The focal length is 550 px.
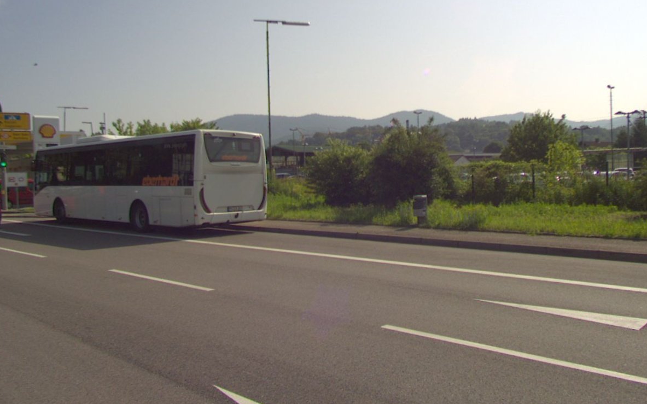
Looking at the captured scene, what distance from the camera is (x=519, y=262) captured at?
9.91m

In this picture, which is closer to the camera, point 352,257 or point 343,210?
point 352,257

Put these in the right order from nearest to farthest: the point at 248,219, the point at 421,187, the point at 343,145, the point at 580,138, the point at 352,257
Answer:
the point at 352,257, the point at 248,219, the point at 421,187, the point at 343,145, the point at 580,138

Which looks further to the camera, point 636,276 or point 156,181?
point 156,181

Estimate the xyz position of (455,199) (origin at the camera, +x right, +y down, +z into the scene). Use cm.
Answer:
(515, -11, 2103)

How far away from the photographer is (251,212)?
1637 centimetres

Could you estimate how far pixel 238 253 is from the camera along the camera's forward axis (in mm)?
11875

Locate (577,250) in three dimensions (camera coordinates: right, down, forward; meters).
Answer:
(4.93, 0.91, 10.42)

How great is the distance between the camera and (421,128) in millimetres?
17957

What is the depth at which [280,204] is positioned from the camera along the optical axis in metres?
22.5

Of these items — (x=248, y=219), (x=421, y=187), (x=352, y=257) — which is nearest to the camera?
(x=352, y=257)

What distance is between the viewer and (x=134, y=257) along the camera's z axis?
11.7 metres

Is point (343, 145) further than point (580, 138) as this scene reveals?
No

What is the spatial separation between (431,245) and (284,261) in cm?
373

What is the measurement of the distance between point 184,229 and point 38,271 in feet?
18.9

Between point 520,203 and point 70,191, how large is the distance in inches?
645

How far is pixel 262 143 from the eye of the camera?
54.7 feet

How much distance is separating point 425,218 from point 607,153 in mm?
63906

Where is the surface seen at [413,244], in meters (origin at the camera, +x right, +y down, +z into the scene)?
(2.15, 0.99, 13.00)

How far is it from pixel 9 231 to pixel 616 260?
63.2 ft

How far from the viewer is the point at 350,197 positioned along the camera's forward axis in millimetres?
21605

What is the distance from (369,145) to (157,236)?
24.6 feet

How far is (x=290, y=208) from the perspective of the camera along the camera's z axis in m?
22.9
